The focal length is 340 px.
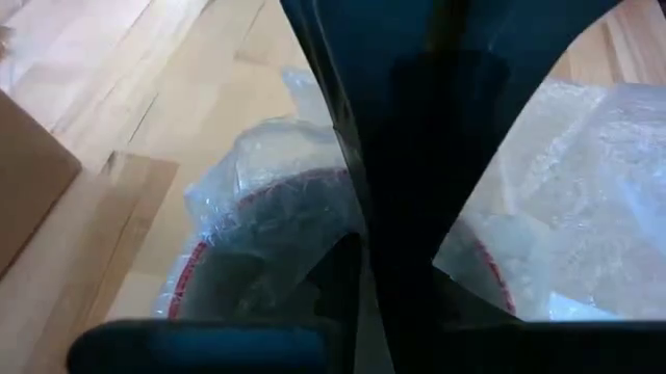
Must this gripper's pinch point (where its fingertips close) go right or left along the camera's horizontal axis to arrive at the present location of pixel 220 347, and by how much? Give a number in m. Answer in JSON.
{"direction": "left", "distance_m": 0.022}

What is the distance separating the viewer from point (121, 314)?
160mm

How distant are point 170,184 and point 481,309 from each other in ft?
0.584

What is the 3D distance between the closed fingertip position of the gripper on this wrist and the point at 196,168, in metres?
0.129

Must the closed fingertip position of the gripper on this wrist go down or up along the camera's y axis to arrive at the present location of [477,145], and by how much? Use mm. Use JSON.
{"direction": "up", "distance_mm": 29}

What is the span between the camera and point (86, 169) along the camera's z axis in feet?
0.622

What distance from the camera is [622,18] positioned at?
0.943 ft

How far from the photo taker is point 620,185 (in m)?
0.213

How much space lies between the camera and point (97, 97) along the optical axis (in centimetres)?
21.2

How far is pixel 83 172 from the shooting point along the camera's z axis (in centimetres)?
18.8

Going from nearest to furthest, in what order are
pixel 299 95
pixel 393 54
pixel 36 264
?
pixel 393 54
pixel 36 264
pixel 299 95

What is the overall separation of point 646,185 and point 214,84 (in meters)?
0.288

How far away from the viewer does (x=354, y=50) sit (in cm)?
5.7

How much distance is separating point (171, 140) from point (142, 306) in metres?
0.095

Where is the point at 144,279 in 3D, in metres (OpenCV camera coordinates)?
(-0.096, 0.045, 0.168)

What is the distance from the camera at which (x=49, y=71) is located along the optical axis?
0.219 metres

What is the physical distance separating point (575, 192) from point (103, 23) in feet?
1.121

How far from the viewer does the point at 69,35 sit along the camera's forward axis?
233 millimetres

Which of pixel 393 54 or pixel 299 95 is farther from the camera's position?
pixel 299 95

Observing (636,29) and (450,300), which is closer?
(450,300)

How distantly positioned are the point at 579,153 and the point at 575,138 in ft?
0.039

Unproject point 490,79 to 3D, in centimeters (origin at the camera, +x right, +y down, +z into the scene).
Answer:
(3.0, -2.1, 6.4)

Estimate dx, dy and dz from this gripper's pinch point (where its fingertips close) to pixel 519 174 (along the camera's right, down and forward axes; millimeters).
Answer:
(106, -30, 103)

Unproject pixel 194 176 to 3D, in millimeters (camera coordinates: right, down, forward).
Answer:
(-82, -9, 193)

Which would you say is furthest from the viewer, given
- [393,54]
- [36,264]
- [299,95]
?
[299,95]
